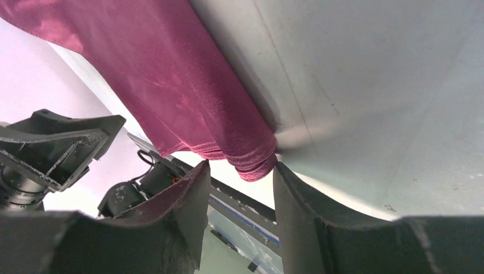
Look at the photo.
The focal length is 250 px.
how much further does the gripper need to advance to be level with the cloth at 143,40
67 mm.
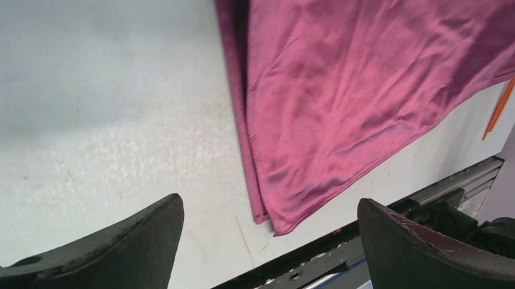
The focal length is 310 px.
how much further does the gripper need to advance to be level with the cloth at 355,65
155 mm.
